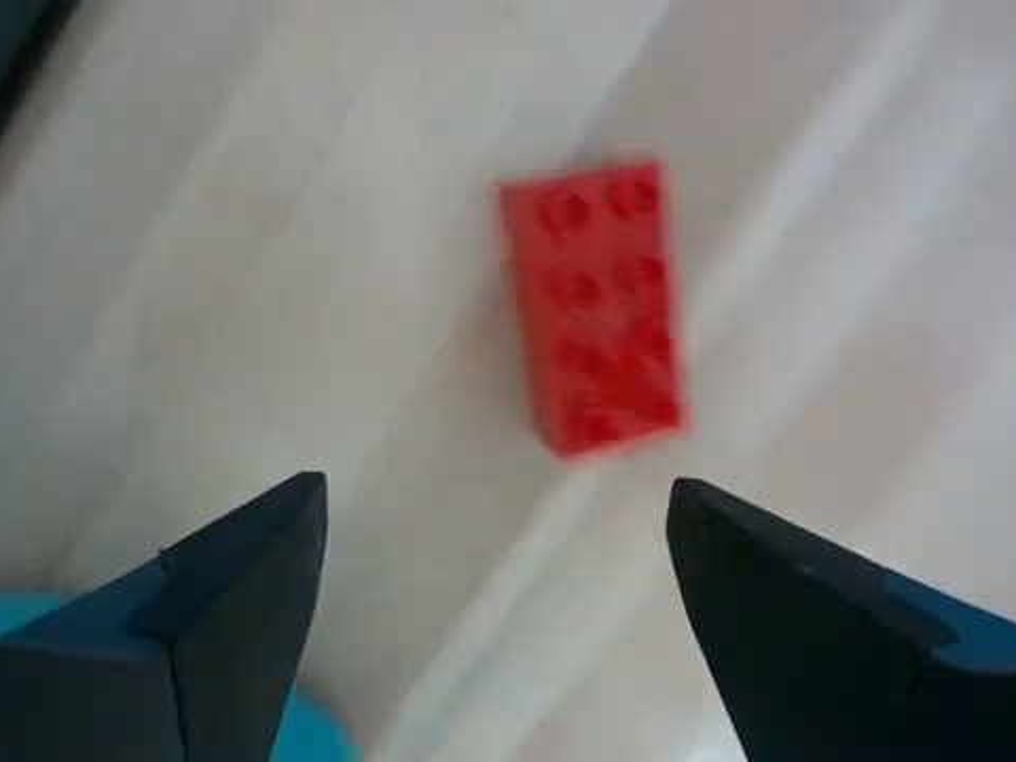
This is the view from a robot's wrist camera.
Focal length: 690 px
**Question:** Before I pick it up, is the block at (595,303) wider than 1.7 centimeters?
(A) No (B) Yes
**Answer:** (B)

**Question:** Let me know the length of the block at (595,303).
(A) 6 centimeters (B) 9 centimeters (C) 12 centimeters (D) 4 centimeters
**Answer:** (A)

